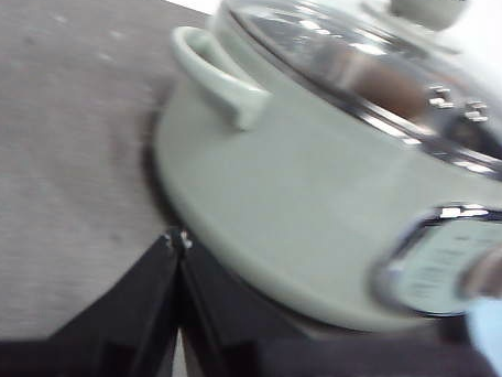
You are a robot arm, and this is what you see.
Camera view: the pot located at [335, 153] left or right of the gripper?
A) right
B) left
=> A
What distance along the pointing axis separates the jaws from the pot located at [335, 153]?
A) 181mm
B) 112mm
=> B
